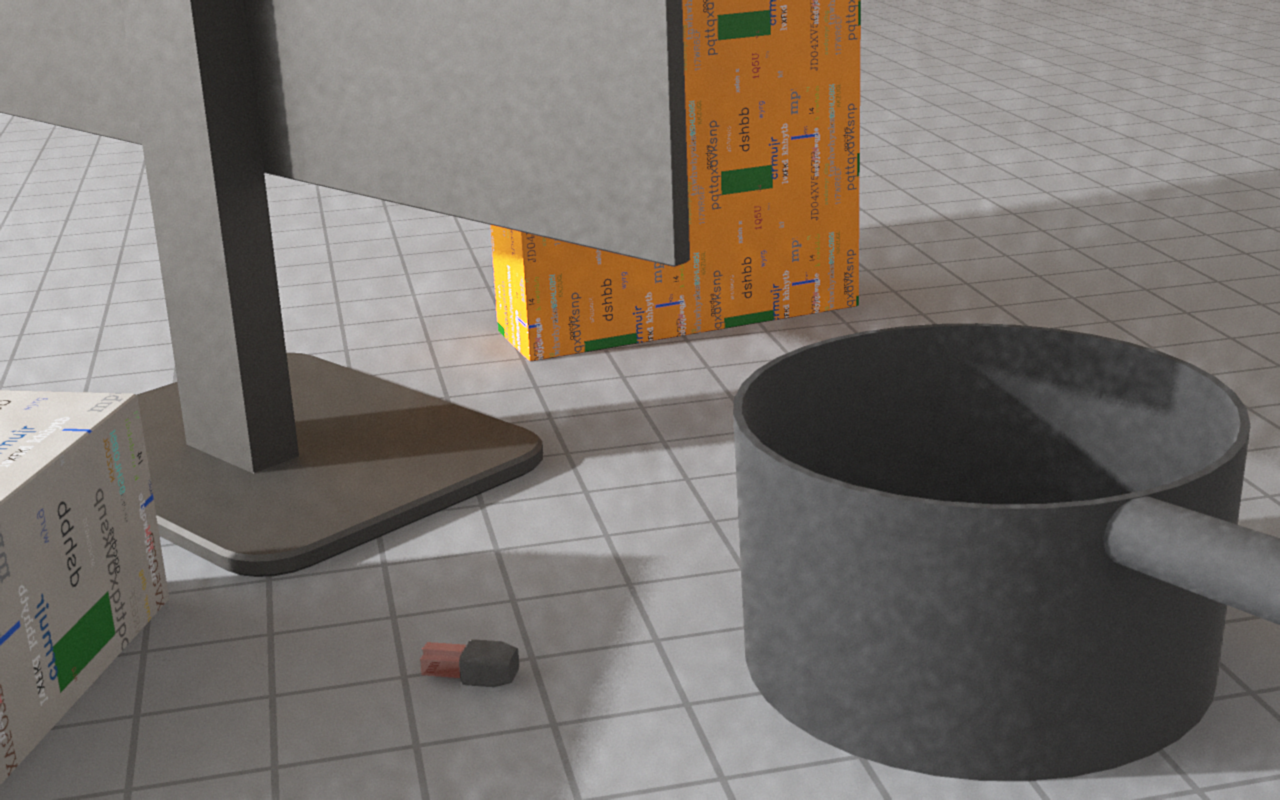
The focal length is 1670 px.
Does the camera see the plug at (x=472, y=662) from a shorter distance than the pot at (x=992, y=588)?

no

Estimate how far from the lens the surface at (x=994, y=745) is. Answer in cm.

around 51.8 centimetres

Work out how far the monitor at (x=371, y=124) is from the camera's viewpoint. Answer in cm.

around 66.0 centimetres

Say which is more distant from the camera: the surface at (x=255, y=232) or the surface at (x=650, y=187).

the surface at (x=255, y=232)

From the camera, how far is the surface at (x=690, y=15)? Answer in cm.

around 87.5 centimetres

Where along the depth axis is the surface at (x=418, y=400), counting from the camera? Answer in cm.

around 82.9 centimetres

